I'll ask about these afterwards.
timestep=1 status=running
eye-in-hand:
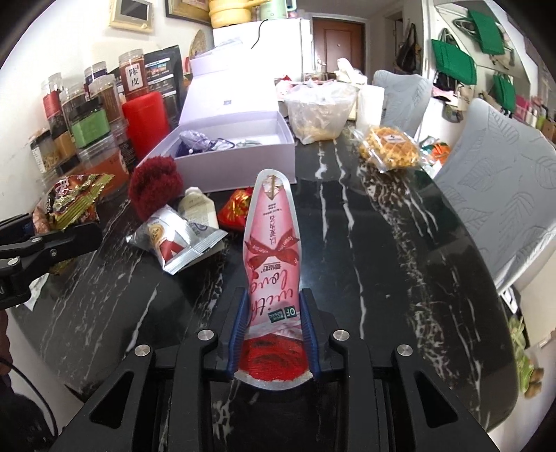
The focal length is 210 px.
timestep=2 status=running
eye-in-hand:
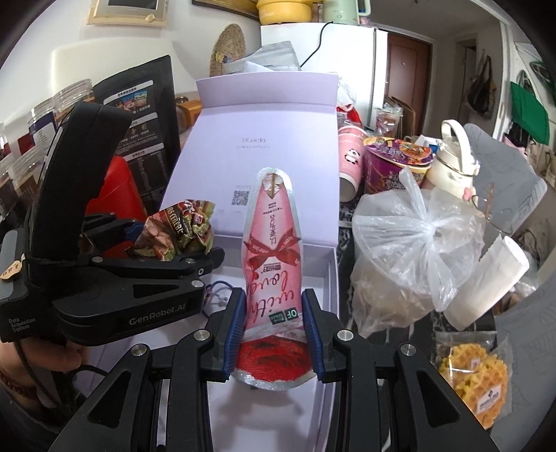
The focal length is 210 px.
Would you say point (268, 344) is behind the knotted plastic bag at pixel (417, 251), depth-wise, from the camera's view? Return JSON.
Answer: {"estimate": false}
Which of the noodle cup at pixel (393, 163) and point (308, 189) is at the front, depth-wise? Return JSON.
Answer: {"estimate": "point (308, 189)"}
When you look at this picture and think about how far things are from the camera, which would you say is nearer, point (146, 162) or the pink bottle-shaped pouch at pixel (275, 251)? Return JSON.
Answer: {"estimate": "pink bottle-shaped pouch at pixel (275, 251)"}
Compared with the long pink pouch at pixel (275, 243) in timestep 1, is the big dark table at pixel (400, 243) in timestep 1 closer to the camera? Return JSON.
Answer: {"estimate": false}
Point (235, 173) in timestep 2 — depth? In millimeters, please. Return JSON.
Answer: {"estimate_mm": 254}
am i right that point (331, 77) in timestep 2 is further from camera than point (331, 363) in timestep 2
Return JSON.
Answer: {"estimate": true}
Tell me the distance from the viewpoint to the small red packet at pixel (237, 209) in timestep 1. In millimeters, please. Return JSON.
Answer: {"estimate_mm": 207}
